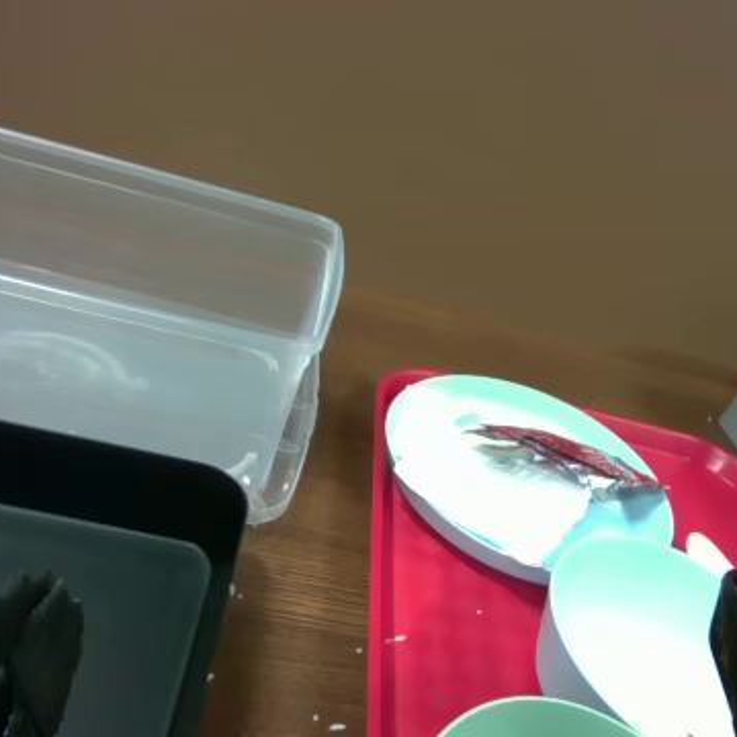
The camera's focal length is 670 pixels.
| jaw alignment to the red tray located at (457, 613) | Right: 1.2 inches / down: 6.8 inches. |
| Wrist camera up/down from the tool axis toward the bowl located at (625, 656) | Down. |
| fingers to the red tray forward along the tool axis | 6.5 inches. |
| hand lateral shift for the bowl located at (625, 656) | Right: 4.3 inches. |
